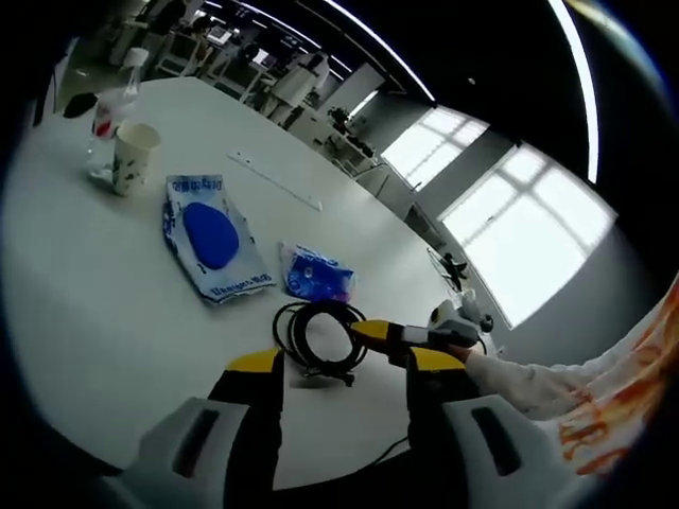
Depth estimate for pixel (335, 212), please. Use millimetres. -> The depth is 658 mm.
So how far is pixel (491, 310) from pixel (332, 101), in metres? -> 5.646 m or so.
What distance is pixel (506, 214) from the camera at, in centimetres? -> Looks like 210.7 cm.
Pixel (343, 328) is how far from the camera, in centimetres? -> Around 34.4 cm.
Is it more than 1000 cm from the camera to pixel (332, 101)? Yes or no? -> No
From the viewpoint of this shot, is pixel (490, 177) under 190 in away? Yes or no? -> Yes
